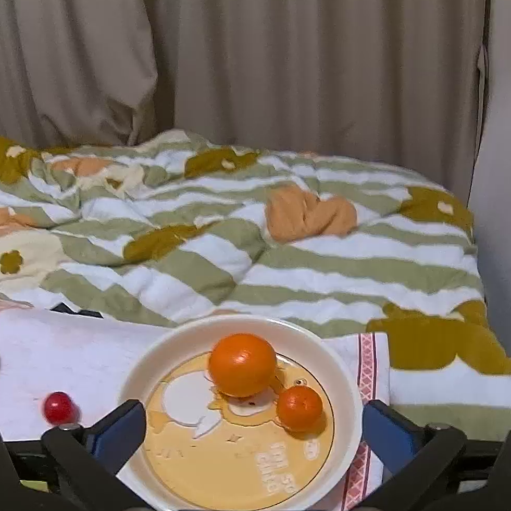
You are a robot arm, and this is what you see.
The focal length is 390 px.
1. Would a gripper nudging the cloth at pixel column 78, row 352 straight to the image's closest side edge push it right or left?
left
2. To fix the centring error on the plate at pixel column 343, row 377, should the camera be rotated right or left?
right
